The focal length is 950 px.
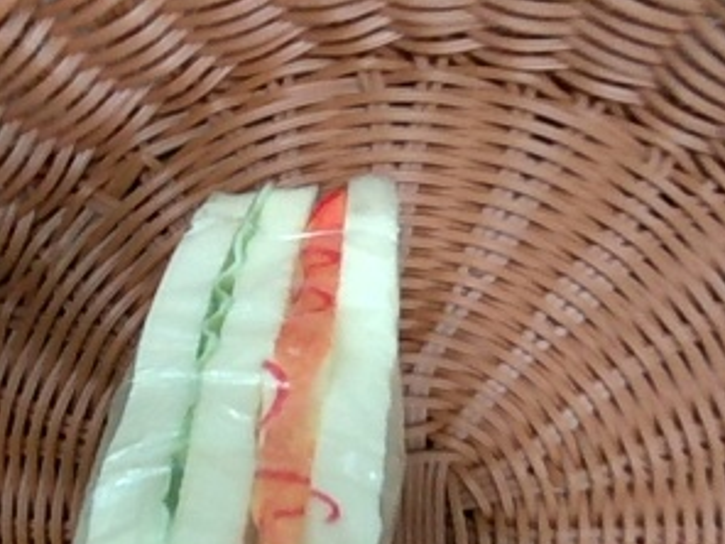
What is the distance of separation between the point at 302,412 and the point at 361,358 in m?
0.02

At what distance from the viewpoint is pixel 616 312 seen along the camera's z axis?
0.23m

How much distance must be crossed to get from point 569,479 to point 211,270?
104mm

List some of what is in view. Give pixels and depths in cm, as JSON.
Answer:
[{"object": "sandwich", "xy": [265, 491], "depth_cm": 15.4}]

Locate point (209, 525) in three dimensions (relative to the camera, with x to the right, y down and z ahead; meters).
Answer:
(-0.025, 0.041, 0.149)

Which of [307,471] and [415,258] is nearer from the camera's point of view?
[307,471]

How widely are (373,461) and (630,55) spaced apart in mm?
110

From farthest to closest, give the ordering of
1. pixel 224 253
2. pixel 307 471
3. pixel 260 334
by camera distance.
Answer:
pixel 224 253 → pixel 260 334 → pixel 307 471

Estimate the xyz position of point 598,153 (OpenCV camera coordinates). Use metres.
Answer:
(0.055, -0.027, 0.229)

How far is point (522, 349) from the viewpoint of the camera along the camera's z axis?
23.3 cm

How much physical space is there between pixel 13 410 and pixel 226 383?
0.09 meters

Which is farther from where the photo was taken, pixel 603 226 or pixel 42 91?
pixel 603 226

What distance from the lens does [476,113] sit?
22.9cm

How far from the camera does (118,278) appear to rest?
0.769 feet

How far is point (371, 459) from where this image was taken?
0.16 m

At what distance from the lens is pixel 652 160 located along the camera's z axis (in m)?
0.23

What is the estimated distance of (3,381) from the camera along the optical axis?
0.23m

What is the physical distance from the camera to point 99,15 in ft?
0.65
